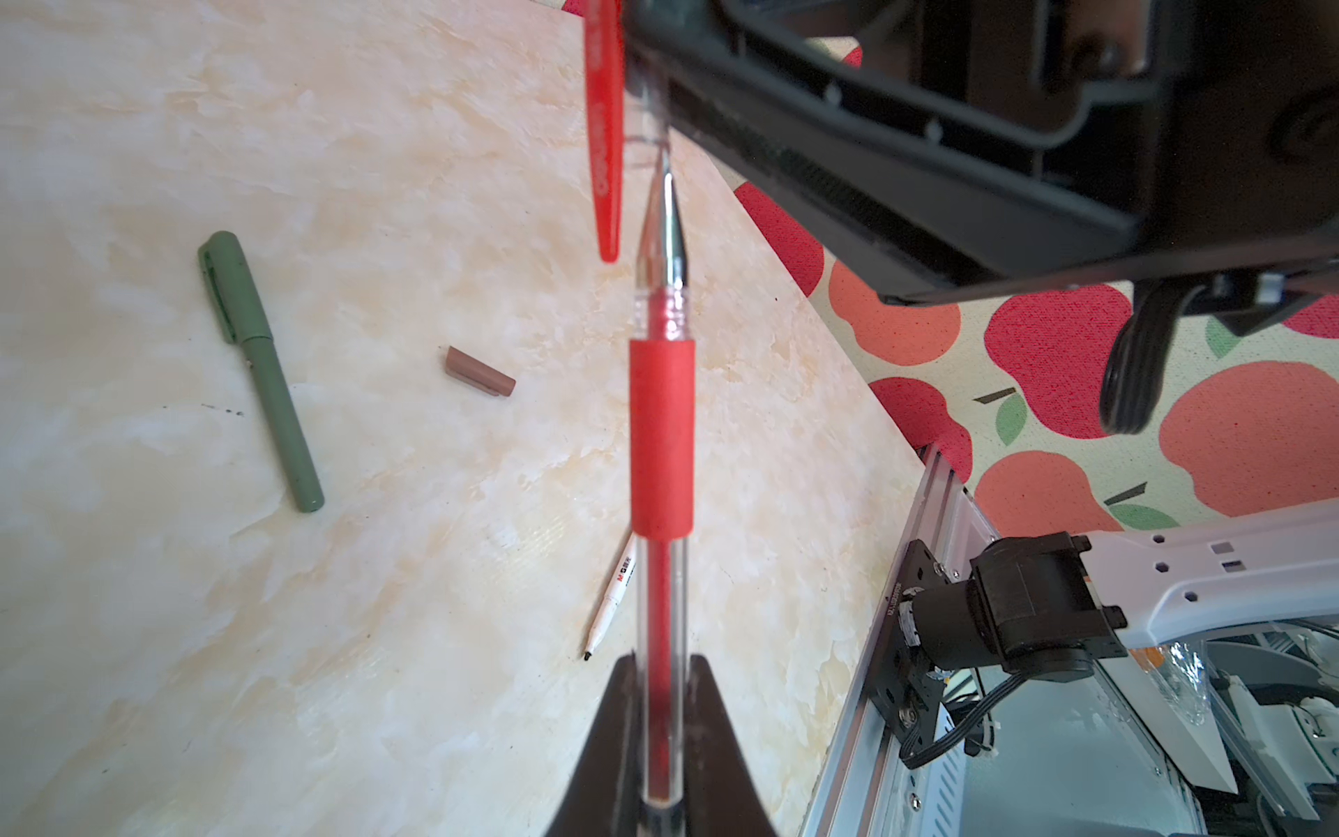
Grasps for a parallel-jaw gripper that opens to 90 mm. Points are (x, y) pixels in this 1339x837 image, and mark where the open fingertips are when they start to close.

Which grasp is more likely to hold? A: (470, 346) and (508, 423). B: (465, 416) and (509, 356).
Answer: B

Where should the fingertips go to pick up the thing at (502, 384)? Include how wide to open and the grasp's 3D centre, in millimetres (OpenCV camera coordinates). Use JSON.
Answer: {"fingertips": [[469, 400], [487, 359]], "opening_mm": 32, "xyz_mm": [-111, -18, 285]}

